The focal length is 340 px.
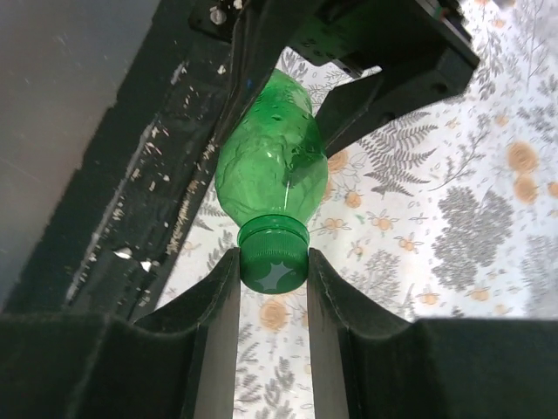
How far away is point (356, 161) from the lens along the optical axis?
0.398m

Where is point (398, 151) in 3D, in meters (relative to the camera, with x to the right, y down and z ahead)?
(0.142, -0.073, 0.405)

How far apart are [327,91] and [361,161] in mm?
97

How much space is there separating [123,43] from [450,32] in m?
0.393

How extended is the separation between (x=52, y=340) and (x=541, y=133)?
0.538 m

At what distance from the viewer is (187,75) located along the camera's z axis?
409mm

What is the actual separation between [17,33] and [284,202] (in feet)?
1.484

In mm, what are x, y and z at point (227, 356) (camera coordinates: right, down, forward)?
(-14, 40, 95)

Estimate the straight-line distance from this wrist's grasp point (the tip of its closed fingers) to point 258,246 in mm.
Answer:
14

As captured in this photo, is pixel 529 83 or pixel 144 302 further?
pixel 529 83

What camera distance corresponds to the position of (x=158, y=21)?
1.381ft

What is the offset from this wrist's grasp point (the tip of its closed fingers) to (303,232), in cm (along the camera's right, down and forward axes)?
(1.2, -1.1, 0.2)

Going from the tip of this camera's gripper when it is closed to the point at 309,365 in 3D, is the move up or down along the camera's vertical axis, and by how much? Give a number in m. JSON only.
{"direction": "down", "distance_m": 0.135}

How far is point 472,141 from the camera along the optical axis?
41.5 centimetres

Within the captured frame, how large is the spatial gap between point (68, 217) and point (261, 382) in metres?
0.264

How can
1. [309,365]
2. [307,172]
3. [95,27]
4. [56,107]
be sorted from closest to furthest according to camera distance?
[307,172]
[309,365]
[56,107]
[95,27]

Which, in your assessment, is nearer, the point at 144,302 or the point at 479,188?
the point at 144,302

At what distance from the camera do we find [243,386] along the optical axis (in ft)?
1.106

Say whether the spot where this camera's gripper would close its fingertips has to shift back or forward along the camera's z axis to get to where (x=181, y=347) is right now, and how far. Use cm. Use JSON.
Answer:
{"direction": "back", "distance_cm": 9.8}

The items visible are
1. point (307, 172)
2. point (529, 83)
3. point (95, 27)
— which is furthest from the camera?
point (529, 83)

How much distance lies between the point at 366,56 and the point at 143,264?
293 mm

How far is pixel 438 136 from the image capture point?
41.3cm

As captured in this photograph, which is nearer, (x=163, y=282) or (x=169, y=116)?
(x=163, y=282)

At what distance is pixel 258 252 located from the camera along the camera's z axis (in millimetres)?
138

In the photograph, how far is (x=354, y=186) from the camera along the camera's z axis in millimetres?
391

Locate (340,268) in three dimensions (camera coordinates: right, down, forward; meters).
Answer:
(0.066, 0.059, 0.369)

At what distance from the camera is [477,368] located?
1.22 inches
